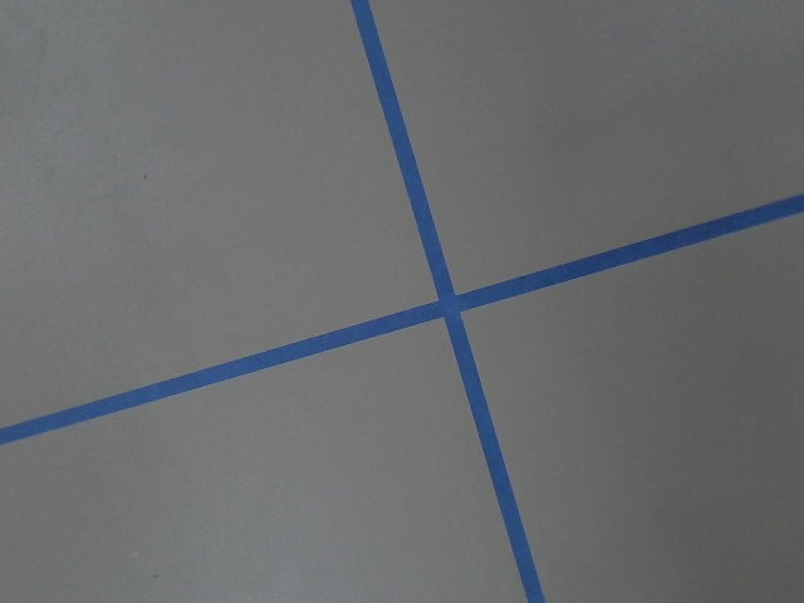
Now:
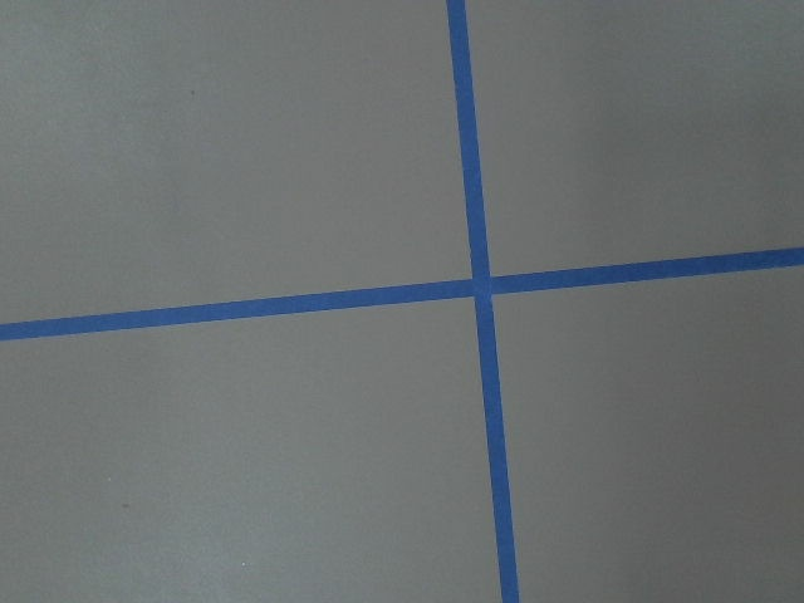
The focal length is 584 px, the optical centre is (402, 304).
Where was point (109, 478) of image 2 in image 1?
[135, 552]
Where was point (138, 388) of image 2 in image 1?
[146, 463]
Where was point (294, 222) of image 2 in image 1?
[262, 279]
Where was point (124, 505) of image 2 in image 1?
[154, 576]
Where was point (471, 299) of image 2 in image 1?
[442, 320]
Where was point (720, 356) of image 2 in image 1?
[688, 329]
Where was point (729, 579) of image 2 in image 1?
[741, 541]
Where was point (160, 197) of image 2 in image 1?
[133, 280]
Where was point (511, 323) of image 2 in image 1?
[484, 335]
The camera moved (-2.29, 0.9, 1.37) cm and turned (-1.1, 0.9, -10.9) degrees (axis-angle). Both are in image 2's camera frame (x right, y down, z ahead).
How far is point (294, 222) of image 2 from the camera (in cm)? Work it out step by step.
In image 1: (262, 279)
Lens distortion: small
Corrected for the turn = (262, 279) rotated by (1.1, -0.9, 10.9) degrees = (260, 241)
Disparity in x = 260 - 294 = -34 px
Pixels from centre = 260 - 402 = -142 px
Depth = (focal length · move right - pixels from centre · move ahead) / disparity = (584 · (-2.29) - (-142) · 1.37) / (-34) = (-1337.36 - (-194.54)) / (-34) = -1142.82 / (-34) = 33.6 cm
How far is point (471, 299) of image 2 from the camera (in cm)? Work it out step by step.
In image 1: (442, 320)
Lens distortion: small
Corrected for the turn = (442, 320) rotated by (1.1, -0.9, 10.9) degrees = (430, 315)
Disparity in x = 430 - 471 = -41 px
Pixels from centre = 430 - 402 = 28 px
Depth = (focal length · move right - pixels from centre · move ahead) / disparity = (584 · (-2.29) - 28 · 1.37) / (-41) = (-1337.36 - 38.36) / (-41) = -1375.72 / (-41) = 33.6 cm
